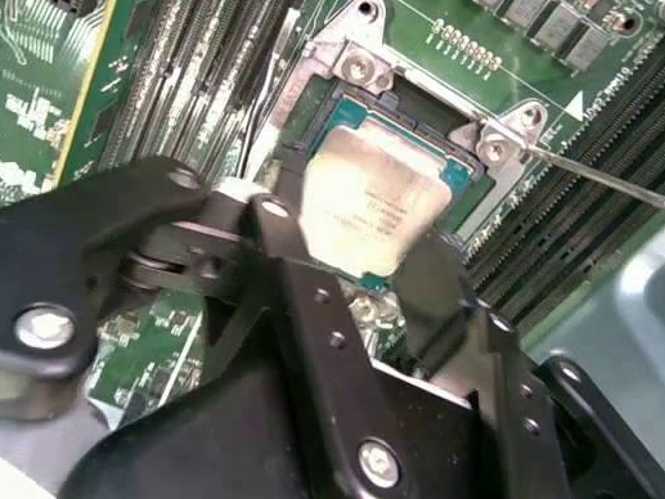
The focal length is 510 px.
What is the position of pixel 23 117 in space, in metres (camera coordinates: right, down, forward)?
(-0.092, -0.040, 0.150)

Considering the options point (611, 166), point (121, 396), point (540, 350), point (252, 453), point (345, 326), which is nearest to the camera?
point (252, 453)

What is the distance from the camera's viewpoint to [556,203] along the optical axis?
0.535 ft

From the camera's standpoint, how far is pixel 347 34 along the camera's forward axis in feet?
0.44

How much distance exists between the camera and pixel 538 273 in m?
0.18

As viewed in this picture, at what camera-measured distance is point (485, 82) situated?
0.14m

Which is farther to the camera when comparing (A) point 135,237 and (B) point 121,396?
(B) point 121,396

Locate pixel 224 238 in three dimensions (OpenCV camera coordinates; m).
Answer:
(-0.021, -0.002, 0.101)

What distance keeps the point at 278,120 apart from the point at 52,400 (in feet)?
0.35

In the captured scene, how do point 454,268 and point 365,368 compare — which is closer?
point 365,368

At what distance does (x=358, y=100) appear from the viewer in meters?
0.14

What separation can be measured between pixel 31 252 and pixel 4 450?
0.085ft

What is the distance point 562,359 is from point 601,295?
7.4 centimetres

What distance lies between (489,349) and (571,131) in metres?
0.08

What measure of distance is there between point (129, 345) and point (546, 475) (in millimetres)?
168

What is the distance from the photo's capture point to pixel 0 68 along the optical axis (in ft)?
0.47

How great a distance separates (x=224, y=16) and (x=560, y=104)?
0.315ft

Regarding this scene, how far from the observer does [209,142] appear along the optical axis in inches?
5.95

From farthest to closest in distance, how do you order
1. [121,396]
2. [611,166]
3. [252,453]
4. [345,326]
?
1. [121,396]
2. [611,166]
3. [345,326]
4. [252,453]

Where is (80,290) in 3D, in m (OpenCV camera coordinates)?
(-0.034, 0.005, 0.068)

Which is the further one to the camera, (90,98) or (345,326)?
(90,98)

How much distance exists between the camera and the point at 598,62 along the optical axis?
5.50 inches

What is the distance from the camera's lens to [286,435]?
0.07m
